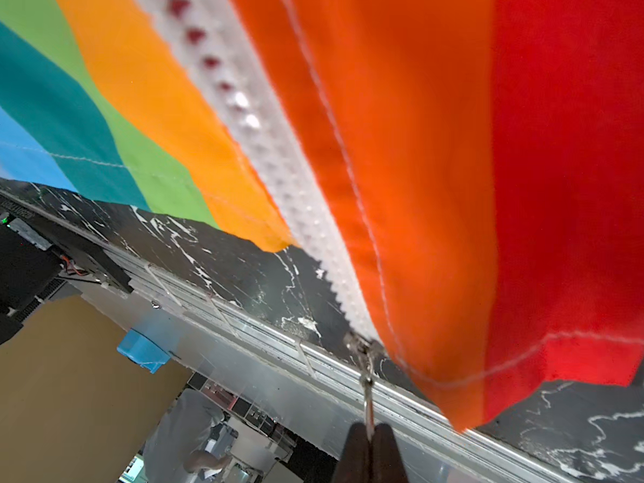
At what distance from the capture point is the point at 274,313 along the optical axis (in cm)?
21.4

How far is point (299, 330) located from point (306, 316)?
0.088 feet

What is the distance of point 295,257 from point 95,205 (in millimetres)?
159

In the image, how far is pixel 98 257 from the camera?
0.332 meters

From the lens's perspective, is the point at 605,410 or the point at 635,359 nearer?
the point at 635,359

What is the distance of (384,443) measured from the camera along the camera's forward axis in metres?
0.083

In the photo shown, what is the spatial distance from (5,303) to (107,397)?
924 millimetres

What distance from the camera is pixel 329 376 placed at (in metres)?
0.253

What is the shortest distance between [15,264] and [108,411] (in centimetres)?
96.3

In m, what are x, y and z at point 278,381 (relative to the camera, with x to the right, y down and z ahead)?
(-0.038, 0.122, 0.352)

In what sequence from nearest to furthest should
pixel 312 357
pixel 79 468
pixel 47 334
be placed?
pixel 312 357 < pixel 47 334 < pixel 79 468

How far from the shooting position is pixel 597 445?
124mm

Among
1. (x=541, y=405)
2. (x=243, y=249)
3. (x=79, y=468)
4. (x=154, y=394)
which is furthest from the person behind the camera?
(x=154, y=394)

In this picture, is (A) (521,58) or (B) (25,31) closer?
(A) (521,58)

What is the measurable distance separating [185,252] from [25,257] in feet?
0.799

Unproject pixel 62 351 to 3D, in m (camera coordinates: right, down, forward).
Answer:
(-0.639, 0.257, 1.023)

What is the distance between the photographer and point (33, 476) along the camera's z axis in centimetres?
102.5

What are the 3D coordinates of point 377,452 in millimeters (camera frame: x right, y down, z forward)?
(13, 44, 81)

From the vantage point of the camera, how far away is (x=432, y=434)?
0.747 feet

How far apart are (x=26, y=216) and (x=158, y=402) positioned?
109.8 centimetres

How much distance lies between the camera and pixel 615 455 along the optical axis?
122 mm

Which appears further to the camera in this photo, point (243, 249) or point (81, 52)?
point (243, 249)

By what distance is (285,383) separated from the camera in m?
0.342
